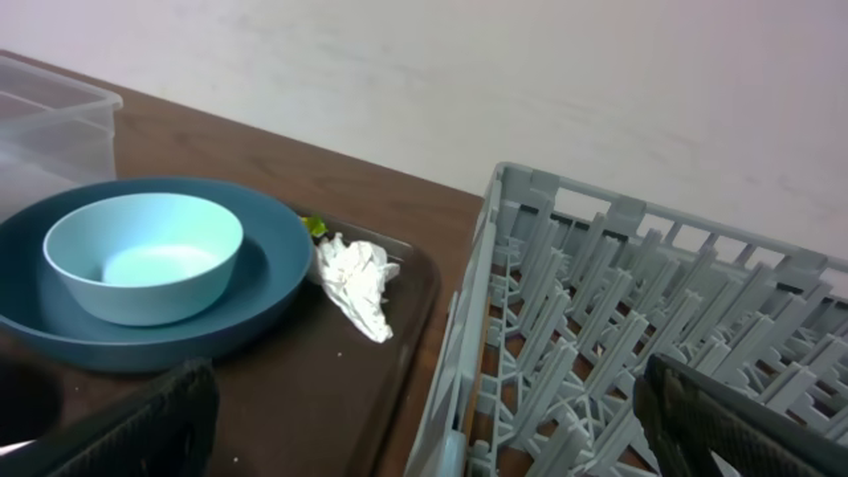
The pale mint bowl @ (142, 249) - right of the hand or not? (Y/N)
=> N
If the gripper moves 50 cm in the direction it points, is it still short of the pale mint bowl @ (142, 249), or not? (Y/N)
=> N
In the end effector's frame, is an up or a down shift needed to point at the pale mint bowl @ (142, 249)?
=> down
